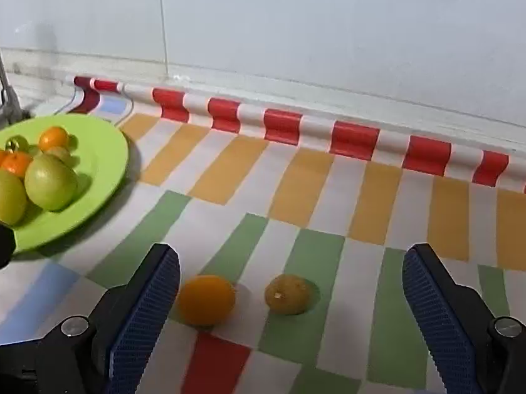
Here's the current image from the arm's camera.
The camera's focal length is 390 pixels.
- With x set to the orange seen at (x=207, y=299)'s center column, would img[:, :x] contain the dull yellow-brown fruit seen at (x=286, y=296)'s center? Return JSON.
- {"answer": "no"}
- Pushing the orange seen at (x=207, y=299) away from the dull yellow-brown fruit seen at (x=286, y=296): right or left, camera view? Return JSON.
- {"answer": "left"}
